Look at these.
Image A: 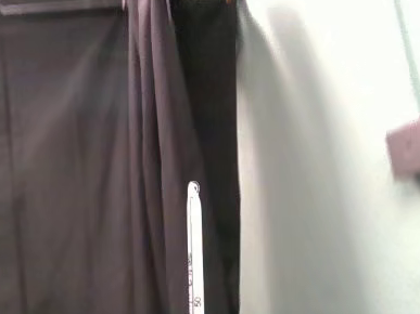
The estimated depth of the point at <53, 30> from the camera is 127.2 cm.
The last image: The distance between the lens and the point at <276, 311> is 121.0 cm.
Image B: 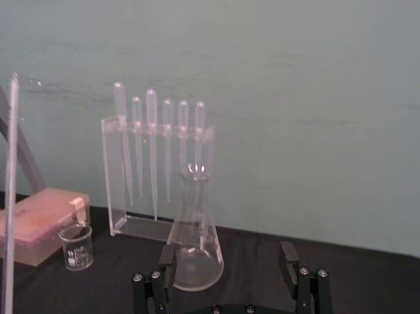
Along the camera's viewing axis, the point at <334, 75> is 56.8 cm out.
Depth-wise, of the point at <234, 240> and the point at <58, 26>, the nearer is the point at <234, 240>.
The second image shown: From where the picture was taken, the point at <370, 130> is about 59.0 cm away.
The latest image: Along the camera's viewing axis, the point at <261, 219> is 72.5 cm out.
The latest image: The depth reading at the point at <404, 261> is 39.6 cm.
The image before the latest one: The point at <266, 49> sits 125.3 cm from the camera.
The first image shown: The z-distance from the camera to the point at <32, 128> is 118.9 cm.
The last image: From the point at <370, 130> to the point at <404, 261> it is 30.5 cm.
